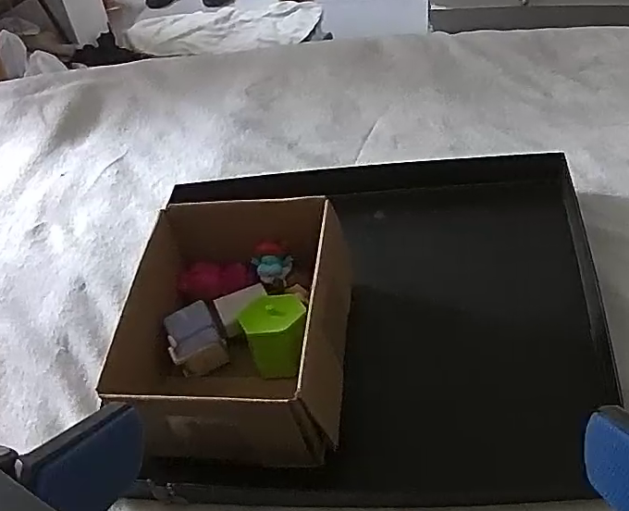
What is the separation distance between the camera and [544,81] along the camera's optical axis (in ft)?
2.779

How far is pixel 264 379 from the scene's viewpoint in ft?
1.894

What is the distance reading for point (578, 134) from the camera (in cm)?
75.9

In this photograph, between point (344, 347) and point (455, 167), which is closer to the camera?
point (344, 347)

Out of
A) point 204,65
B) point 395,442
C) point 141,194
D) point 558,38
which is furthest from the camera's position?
point 204,65

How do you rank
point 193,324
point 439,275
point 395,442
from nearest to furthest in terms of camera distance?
point 395,442, point 193,324, point 439,275

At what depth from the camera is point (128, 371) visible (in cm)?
53.5

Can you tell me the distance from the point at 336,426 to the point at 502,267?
0.231 metres

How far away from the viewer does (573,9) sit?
6.020 feet

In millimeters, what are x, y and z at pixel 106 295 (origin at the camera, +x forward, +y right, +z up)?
(706, -220, -43)

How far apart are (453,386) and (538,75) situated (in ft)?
1.630

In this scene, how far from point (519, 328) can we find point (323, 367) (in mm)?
188

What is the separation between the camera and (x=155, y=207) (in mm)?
809

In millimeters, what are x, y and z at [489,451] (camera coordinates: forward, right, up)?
(504, 134, -152)

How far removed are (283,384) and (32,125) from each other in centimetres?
70.9

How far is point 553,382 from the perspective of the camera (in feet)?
1.758

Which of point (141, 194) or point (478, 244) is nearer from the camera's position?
point (478, 244)

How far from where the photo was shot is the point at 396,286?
64.3 cm

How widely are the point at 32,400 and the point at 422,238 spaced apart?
1.375 ft

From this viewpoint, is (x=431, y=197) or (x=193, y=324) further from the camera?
(x=431, y=197)

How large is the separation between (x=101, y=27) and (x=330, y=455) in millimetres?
2176

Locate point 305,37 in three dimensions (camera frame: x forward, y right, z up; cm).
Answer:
(202.0, -3.2, 66.1)

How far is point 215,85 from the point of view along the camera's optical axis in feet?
3.263
